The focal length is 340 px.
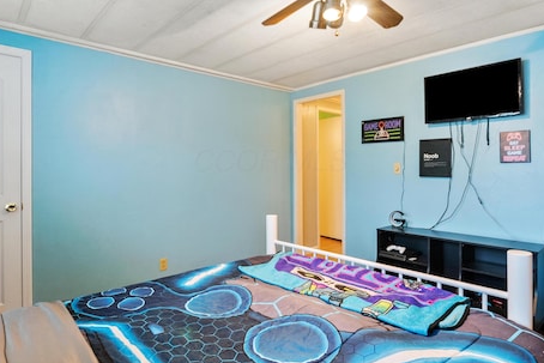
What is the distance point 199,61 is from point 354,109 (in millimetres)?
1736

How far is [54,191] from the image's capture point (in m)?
2.69

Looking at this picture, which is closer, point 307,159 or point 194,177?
point 194,177

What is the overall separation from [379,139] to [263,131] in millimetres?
1364

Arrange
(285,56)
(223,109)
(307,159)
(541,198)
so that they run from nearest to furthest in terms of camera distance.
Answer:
(541,198) → (285,56) → (223,109) → (307,159)

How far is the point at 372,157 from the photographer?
143 inches

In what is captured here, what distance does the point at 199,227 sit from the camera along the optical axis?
3.56 metres

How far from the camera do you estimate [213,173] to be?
3.66m

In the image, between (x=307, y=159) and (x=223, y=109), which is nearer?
(x=223, y=109)

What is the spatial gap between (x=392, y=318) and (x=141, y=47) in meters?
2.76

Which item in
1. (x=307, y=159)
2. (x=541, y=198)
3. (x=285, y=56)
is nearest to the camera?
(x=541, y=198)

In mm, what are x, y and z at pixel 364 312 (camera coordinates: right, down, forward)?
(387, 541, 1465)

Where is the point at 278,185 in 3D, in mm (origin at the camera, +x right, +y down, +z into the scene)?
(81, 34, 4324)

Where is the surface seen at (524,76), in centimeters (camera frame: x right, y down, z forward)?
(198, -83, 263)

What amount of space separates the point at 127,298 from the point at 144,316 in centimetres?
24

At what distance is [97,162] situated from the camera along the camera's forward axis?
2.89 metres

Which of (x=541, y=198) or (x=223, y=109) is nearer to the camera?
(x=541, y=198)

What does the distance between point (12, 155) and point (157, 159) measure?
110 centimetres

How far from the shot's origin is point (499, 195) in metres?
2.80

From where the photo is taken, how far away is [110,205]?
2.97 m

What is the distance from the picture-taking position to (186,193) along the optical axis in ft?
11.3

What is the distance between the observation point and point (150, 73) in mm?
3142

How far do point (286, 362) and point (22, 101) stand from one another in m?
2.63
